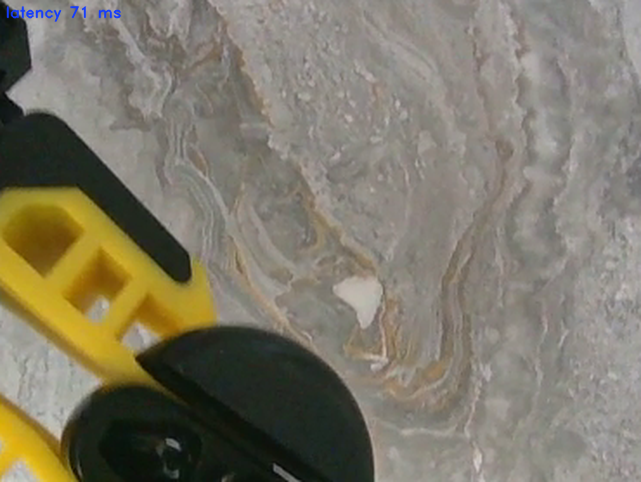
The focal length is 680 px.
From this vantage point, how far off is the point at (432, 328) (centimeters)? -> 26.9 centimeters.
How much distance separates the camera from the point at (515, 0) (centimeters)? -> Depth: 32.7 centimeters.
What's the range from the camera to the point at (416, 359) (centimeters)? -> 26.4 centimeters, roughly.
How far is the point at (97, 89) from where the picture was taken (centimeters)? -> 31.4 centimeters.
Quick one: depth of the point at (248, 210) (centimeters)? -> The depth is 29.0 centimeters.
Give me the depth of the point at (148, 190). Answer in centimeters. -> About 29.4 centimeters.
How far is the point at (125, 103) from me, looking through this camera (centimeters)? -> It's 31.1 centimeters away.
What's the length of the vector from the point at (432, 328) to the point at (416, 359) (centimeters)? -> I'd say 1.4 centimeters.
